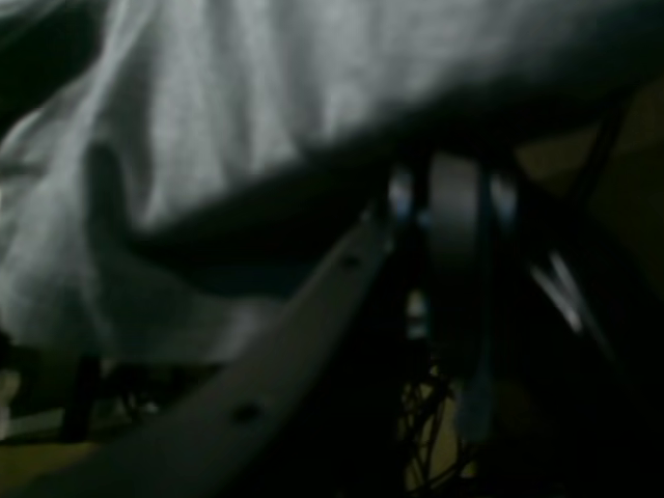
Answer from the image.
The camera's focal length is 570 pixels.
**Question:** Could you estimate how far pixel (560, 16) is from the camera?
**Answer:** about 8.1 cm

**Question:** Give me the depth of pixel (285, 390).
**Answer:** about 6.5 cm

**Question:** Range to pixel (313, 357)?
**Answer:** about 6.9 cm

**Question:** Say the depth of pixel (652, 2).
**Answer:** about 7.4 cm

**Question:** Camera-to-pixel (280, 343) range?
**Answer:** about 7.2 cm

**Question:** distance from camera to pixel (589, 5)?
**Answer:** about 7.9 cm

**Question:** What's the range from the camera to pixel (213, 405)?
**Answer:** about 6.5 cm

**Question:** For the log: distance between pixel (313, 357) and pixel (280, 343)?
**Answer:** about 0.6 cm

